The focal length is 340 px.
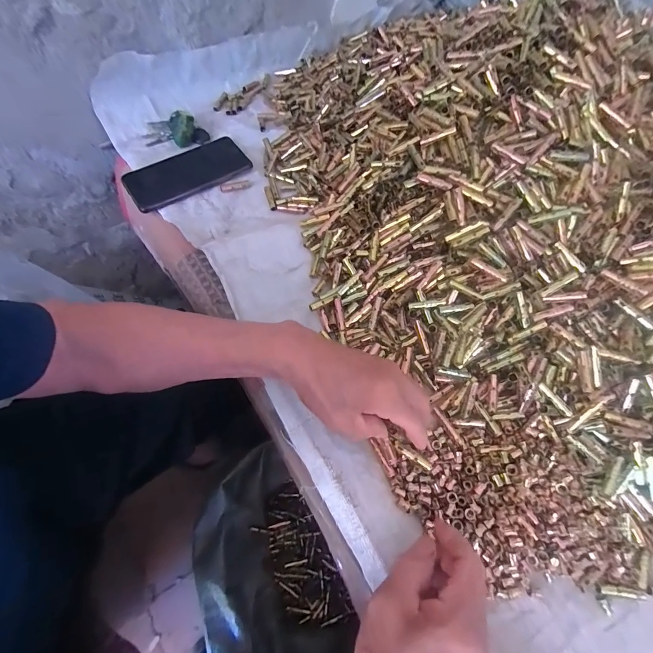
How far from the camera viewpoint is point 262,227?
0.44 metres

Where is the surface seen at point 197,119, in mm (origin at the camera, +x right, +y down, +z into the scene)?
(-207, -334, 554)

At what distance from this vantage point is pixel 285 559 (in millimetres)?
582

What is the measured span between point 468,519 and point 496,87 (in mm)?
458

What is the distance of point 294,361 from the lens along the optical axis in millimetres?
287

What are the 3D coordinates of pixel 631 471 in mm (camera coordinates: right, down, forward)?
(275, 131, 310)

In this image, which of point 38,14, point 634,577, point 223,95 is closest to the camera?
point 634,577

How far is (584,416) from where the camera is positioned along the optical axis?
12.65 inches

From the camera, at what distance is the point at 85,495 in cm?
40.1

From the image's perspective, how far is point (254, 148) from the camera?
0.53 meters

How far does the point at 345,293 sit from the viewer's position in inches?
15.81

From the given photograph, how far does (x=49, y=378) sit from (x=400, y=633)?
1.101ft

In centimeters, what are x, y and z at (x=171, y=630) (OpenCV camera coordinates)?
(-29.5, 57.7, 65.3)

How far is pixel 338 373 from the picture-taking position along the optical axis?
10.90 inches

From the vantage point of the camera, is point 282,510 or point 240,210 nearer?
point 240,210

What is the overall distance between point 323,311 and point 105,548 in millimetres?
475

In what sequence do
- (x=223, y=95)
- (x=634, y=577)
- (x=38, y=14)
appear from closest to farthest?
(x=634, y=577), (x=38, y=14), (x=223, y=95)

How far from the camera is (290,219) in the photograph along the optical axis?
0.46 metres

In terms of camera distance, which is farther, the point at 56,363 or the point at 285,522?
the point at 285,522

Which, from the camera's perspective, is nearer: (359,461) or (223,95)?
(359,461)

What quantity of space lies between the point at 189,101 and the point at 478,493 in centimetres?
66.6

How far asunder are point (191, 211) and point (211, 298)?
0.14 metres

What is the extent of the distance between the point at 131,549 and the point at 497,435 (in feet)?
1.97
